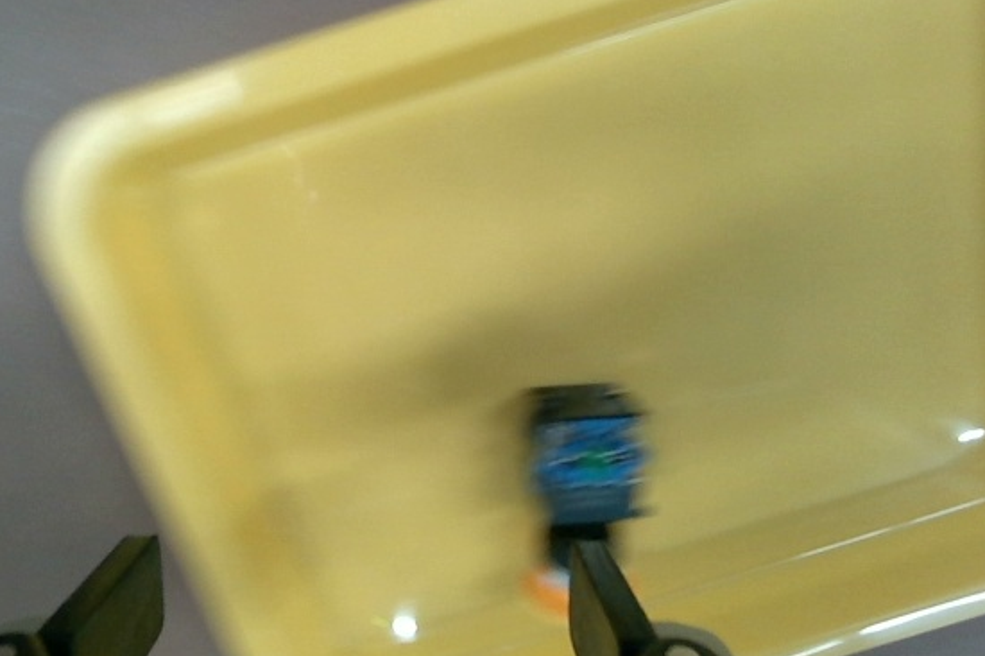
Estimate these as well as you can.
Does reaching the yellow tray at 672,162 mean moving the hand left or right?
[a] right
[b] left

a

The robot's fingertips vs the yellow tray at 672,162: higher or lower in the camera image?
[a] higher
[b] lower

b

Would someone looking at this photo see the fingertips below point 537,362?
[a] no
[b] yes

b

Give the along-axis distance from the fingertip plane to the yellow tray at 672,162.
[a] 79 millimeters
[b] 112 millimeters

a

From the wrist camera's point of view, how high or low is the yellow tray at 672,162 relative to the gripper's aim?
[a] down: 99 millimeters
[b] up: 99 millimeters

b

